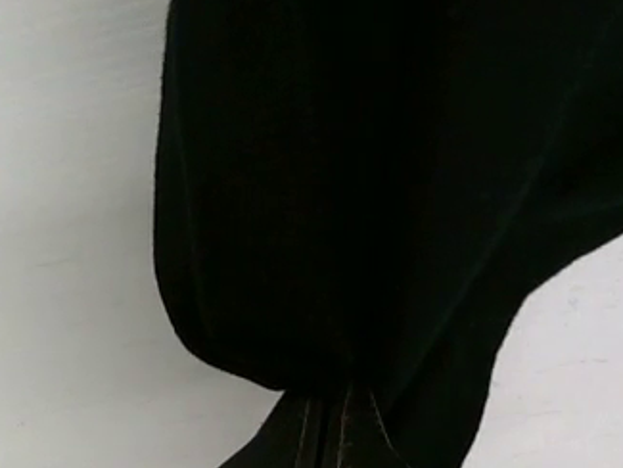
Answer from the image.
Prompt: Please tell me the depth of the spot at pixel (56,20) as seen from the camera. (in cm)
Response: About 15.8 cm.

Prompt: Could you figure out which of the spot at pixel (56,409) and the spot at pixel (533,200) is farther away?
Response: I think the spot at pixel (56,409).

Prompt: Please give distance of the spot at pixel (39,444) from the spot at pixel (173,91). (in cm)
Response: About 11.8 cm.

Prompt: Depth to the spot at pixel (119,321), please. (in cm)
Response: It's about 19.6 cm away.

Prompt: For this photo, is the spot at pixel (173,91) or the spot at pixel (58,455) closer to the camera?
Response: The closer one is the spot at pixel (173,91).

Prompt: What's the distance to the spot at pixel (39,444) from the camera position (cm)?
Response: About 21.5 cm.

